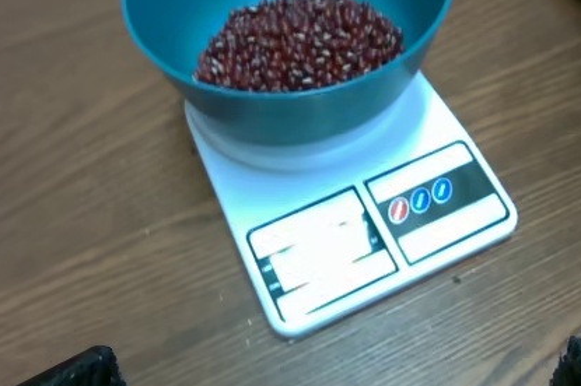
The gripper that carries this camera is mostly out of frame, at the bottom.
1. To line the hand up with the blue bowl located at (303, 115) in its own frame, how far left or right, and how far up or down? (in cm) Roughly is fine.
Aligning the claw with the blue bowl located at (303, 115) in the tool frame takes 2 cm to the left and 2 cm up.
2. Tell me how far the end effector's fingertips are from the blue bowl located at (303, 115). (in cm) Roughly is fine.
The gap from the gripper tips to the blue bowl located at (303, 115) is around 14 cm.
